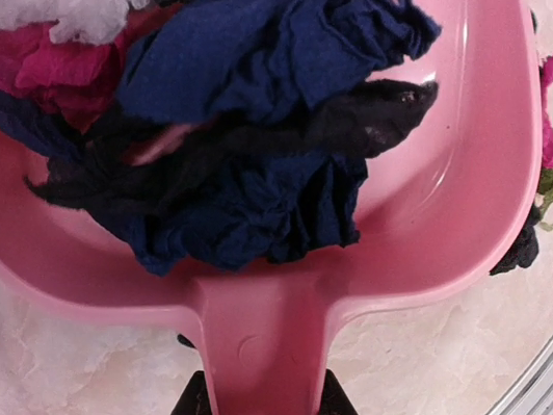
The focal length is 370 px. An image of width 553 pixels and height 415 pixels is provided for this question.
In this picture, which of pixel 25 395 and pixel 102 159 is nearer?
pixel 102 159

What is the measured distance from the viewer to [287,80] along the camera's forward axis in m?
0.061

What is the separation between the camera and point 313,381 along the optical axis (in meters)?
0.071

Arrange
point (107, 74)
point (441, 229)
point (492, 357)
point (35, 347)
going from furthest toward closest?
point (492, 357) → point (35, 347) → point (441, 229) → point (107, 74)

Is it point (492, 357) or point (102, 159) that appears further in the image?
point (492, 357)

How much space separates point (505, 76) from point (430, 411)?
0.174 m

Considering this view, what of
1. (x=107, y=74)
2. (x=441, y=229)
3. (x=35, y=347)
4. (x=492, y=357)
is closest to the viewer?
(x=107, y=74)

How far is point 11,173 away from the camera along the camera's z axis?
0.235 ft

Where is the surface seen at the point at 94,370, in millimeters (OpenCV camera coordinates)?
(-81, 73, 139)

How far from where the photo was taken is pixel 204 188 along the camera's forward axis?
0.230ft

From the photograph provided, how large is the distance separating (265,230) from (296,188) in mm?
11

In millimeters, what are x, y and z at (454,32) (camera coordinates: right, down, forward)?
(52, -50, 89)

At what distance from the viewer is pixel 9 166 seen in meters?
0.071

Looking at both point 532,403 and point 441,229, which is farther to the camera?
point 532,403

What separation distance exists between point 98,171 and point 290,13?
0.149 feet

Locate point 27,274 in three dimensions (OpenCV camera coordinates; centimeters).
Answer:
(-5.2, 1.4, 6.4)

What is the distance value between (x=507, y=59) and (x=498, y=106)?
13mm

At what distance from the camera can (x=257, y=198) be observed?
7.1 centimetres

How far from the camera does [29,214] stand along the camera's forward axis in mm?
75

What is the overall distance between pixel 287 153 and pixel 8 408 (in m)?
0.192

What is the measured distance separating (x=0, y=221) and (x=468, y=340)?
20.4 centimetres

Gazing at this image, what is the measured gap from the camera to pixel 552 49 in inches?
6.31

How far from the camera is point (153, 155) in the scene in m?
0.066
